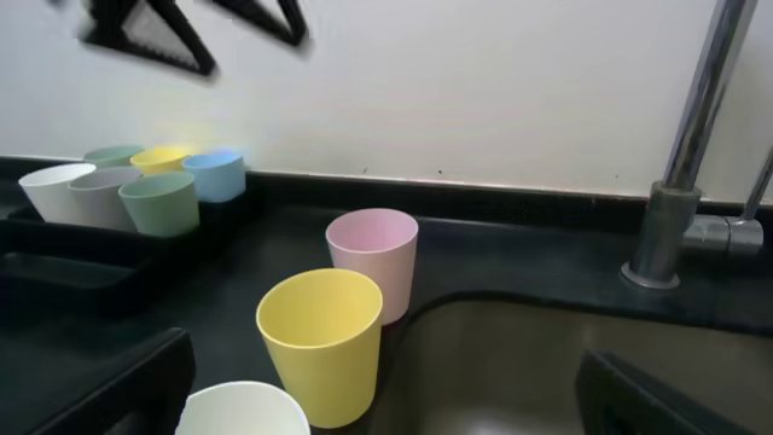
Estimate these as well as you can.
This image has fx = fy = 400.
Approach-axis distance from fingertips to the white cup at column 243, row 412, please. about 60 millimetres
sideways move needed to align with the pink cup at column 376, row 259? 20 millimetres to the left
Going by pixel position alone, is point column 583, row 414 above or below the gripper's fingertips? below
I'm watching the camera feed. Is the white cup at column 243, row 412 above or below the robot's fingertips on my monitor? below
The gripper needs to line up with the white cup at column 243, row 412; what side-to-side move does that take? 91 millimetres to the left
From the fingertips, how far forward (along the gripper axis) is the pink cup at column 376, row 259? about 175 millimetres
